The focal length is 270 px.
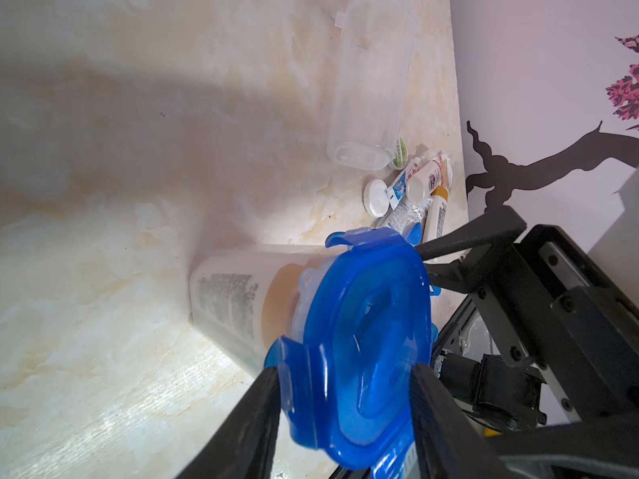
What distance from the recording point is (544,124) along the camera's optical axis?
0.508 m

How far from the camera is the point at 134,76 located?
174mm

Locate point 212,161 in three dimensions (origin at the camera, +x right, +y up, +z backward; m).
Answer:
(-0.079, 0.055, -0.207)

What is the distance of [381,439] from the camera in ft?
0.358

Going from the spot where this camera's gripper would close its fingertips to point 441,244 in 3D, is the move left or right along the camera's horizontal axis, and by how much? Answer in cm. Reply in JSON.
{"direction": "right", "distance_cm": 6.3}

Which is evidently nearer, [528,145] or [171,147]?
[171,147]

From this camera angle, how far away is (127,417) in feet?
0.590

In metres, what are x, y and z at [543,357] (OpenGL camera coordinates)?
(0.130, -0.064, -0.147)

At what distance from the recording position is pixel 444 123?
1.606 feet

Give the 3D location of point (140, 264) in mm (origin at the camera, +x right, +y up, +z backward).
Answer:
(-112, -14, -180)

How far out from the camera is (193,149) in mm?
198

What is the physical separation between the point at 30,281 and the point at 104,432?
0.298 ft

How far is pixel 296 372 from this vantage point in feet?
0.303

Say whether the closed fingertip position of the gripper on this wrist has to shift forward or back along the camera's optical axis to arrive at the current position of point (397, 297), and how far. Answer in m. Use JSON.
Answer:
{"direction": "forward", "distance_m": 0.023}

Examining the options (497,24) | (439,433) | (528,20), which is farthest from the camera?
(497,24)

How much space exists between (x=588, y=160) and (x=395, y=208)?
45.0cm

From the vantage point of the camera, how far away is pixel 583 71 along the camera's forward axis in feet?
1.460

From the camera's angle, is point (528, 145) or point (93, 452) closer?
point (93, 452)

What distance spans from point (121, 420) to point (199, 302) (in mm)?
77

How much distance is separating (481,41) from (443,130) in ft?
0.821

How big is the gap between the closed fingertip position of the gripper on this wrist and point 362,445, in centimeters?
2.7

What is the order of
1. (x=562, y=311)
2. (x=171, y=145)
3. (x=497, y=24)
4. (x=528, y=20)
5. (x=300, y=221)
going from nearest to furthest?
(x=562, y=311), (x=171, y=145), (x=300, y=221), (x=528, y=20), (x=497, y=24)

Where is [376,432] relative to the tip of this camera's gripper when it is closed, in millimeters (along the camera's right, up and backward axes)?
(14, -25, -11)

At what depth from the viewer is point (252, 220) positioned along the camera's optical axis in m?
0.231

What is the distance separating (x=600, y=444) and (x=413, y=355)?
0.223 ft

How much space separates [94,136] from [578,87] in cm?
71.9

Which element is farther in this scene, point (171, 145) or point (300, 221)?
point (300, 221)
